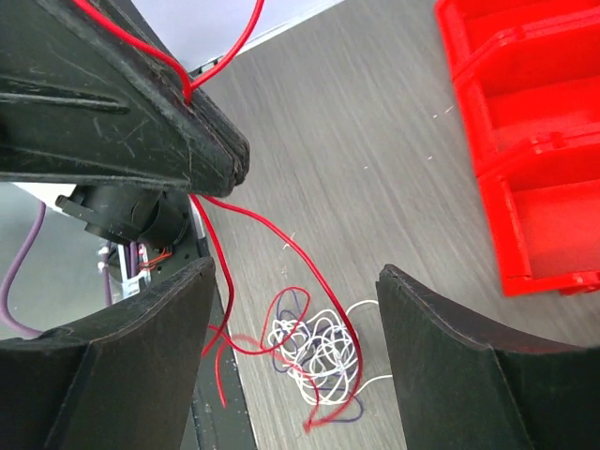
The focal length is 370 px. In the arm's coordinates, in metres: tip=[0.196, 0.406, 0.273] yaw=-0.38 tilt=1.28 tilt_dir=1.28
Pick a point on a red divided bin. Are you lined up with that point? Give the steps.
Red divided bin: pixel (526, 75)
Where the gripper would land, going straight down: (363, 334)
Gap right in the picture ≈ 0.191 m
Gap up in the picture ≈ 0.255 m
Picture right, in the arm's axes = (cos(yaw), sin(yaw)) = (cos(-0.38), sin(-0.38)) = (0.929, -0.371)
Picture up, in the arm's axes = (-sin(yaw), cos(yaw)) = (0.371, 0.929)
Move = gap right × picture right + gap up × picture up = 0.191 × (0.929, -0.371) + 0.255 × (0.371, 0.929) = (0.272, 0.166) m
Target = tip + move = (0.196, 0.406) + (0.272, 0.166) = (0.468, 0.572) m
Length of the move = √(0.272² + 0.166²) = 0.319 m
Lined up (within 0.02 m)? 0.319 ≥ 0.02, so no
